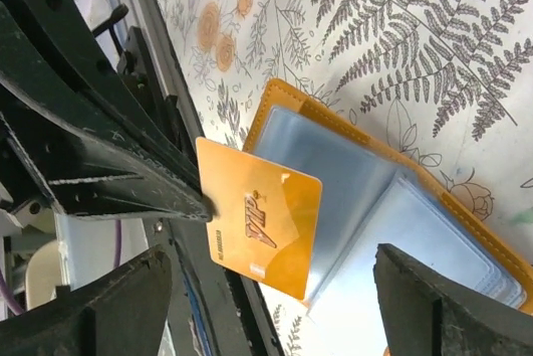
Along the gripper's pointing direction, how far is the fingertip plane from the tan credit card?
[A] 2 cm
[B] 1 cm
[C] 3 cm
[C] 3 cm
